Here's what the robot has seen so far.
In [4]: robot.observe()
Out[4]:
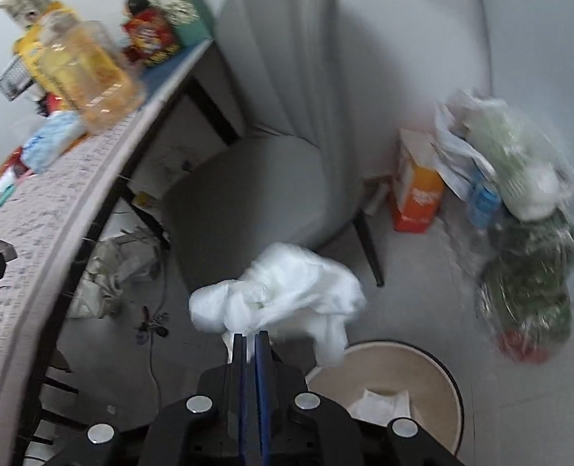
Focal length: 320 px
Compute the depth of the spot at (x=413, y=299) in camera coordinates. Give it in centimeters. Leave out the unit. 85.9
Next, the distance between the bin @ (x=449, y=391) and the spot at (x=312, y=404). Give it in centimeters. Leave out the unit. 37.3
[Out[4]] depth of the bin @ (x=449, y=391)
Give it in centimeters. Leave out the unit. 33.8
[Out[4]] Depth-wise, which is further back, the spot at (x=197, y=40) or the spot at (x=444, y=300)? spot at (x=444, y=300)
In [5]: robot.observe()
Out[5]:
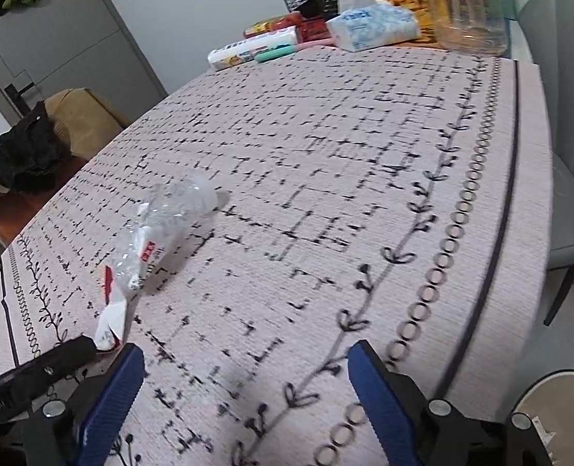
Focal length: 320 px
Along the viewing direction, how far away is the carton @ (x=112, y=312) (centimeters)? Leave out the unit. 20.1
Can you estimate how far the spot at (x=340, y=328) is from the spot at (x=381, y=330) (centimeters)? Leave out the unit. 2.1
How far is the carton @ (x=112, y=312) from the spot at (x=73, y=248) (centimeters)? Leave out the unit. 16.6
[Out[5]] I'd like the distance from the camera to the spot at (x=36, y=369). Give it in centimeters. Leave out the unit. 12.5
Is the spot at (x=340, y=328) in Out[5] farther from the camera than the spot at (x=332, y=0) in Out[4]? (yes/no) No
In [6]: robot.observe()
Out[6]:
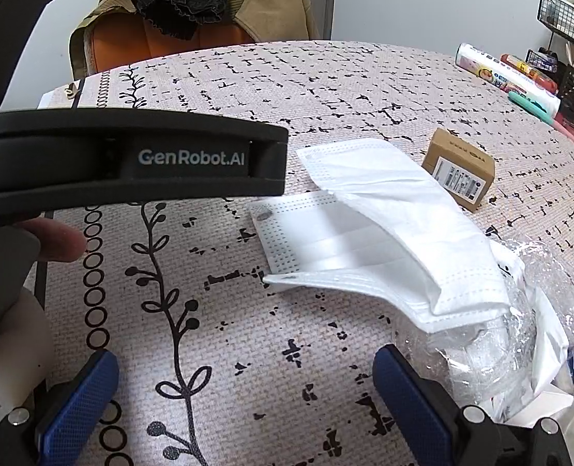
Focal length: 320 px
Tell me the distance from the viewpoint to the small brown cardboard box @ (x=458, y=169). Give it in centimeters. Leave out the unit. 17.3
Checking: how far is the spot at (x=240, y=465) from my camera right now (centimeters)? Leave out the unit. 8.6
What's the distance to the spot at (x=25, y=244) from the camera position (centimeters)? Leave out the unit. 7.4
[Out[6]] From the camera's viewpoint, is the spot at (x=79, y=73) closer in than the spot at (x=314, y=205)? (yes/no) No
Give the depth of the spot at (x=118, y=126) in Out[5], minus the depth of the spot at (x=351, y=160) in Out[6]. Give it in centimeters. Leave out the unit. 56.7
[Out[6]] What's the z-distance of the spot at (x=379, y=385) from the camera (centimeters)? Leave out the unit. 10.3
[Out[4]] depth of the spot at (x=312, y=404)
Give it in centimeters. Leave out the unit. 7.2
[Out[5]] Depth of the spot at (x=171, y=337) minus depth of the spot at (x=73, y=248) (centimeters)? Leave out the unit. -12.6
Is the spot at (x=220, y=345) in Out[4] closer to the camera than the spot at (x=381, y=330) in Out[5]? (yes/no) No
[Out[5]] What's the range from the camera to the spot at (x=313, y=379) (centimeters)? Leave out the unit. 14.1
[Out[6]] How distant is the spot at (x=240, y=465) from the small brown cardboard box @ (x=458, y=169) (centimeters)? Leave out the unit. 19.0
